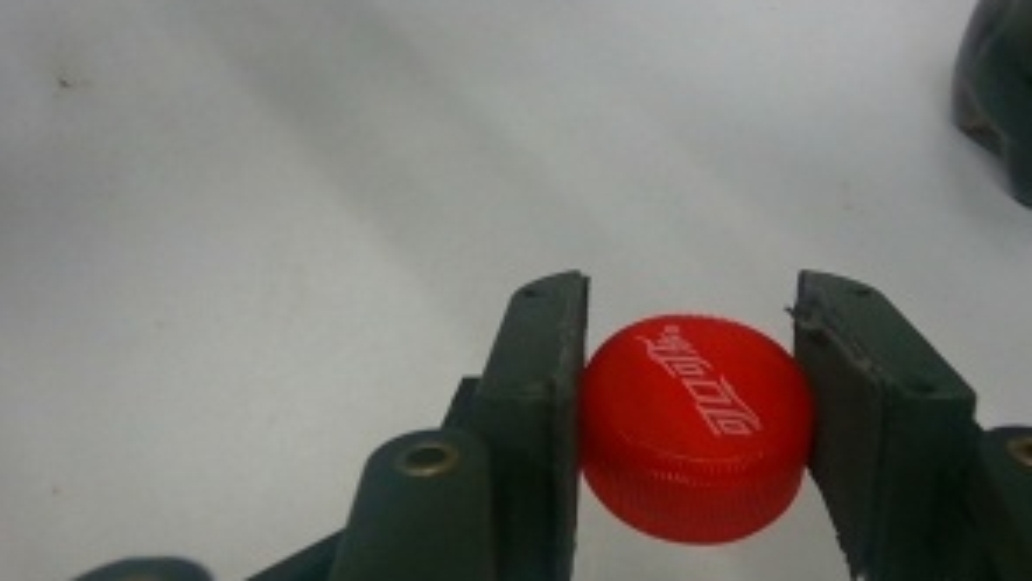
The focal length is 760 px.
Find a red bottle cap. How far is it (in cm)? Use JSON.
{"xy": [694, 428], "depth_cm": 8.6}
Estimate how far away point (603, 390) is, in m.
0.09
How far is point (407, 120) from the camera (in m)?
0.21
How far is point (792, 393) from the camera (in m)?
0.09
